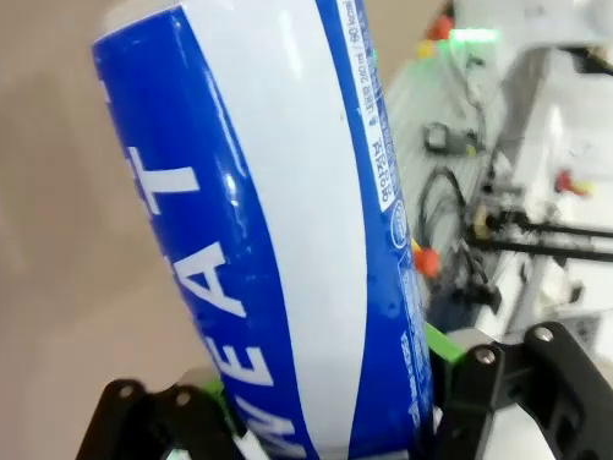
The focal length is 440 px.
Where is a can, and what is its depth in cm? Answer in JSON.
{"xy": [237, 69], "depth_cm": 7.1}
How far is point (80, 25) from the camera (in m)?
0.223
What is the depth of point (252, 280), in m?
0.082
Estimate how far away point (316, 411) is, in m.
0.091
